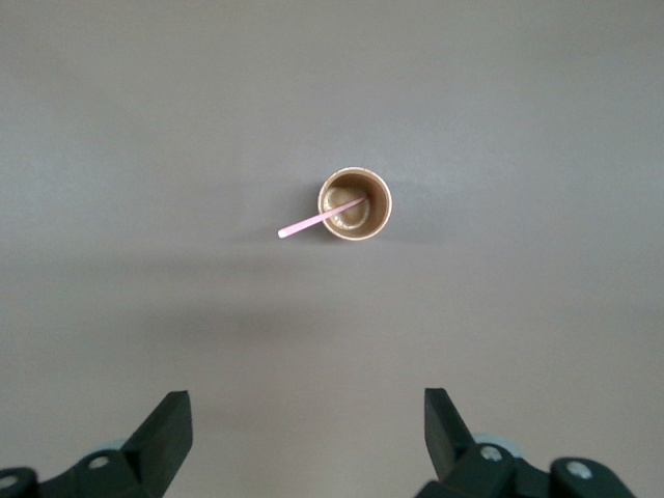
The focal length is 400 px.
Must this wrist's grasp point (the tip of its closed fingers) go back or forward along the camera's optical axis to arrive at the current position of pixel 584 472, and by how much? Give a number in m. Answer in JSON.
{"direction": "back", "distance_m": 0.071}

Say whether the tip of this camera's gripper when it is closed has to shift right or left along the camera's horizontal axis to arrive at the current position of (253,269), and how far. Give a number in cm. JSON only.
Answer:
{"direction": "left", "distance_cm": 10.2}

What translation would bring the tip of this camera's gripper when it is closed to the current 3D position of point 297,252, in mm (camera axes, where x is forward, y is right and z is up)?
(397, -41, 57)

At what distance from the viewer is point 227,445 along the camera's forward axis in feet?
1.93

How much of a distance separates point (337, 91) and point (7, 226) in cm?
49.0

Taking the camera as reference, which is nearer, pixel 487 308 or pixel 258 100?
pixel 258 100

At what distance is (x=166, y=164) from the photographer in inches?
21.45

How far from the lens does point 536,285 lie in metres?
0.57

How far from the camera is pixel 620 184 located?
1.841 ft

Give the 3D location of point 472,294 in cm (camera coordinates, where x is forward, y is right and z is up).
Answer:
(57.2, 19.7, -6.2)

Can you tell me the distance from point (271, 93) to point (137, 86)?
17.9 cm

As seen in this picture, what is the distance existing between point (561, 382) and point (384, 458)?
28.6 centimetres

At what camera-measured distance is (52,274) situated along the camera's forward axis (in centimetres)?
55.6

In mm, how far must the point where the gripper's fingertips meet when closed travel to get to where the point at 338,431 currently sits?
473

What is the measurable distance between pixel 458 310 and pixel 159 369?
437 millimetres

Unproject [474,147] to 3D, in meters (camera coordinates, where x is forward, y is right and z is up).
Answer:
(0.551, 0.193, 0.142)

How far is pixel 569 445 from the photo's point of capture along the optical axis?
1.966ft

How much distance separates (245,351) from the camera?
1.882 feet

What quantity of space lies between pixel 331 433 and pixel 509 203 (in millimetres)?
419

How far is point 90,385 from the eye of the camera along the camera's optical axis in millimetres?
574

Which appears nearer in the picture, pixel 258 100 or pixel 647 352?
pixel 258 100

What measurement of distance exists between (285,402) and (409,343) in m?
0.20

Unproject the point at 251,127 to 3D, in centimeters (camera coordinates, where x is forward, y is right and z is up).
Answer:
(54.2, -11.2, 16.7)

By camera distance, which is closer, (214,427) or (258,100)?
(258,100)

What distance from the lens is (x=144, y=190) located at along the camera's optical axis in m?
0.55
